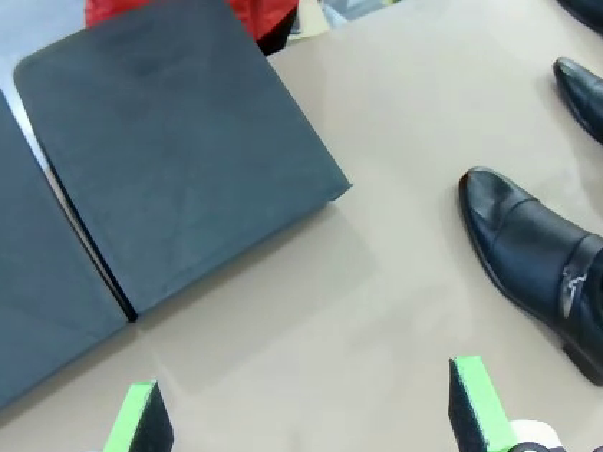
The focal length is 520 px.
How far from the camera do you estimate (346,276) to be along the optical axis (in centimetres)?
48.3

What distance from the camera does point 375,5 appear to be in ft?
6.49

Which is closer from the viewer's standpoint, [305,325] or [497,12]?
[305,325]

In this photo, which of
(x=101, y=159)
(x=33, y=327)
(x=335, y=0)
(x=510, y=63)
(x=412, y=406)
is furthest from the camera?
(x=335, y=0)

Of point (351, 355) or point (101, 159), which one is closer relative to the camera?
point (101, 159)

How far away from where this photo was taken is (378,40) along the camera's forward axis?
62.9cm

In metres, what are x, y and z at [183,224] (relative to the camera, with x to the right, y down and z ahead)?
(-0.094, -0.001, 0.408)

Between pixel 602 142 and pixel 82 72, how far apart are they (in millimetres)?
616

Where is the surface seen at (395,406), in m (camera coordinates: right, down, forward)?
(0.082, 0.158, 0.433)

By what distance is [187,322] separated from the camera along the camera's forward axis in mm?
444

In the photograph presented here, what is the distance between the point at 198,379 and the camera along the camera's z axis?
423 millimetres

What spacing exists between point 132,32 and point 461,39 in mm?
436

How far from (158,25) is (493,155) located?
387 millimetres

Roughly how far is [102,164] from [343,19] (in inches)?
62.87

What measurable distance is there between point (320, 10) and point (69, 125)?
1.40m

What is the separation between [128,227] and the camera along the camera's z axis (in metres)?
0.40

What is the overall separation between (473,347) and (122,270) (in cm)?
32.0

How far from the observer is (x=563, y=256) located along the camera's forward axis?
44.4 centimetres

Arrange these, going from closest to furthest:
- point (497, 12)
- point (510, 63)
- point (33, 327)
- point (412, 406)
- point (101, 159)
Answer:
point (33, 327), point (101, 159), point (412, 406), point (510, 63), point (497, 12)

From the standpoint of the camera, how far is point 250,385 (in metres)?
0.43

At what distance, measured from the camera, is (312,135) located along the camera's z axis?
459 millimetres

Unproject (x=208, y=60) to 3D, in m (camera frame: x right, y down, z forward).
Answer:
(-0.083, -0.149, 0.449)

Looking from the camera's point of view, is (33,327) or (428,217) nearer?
(33,327)
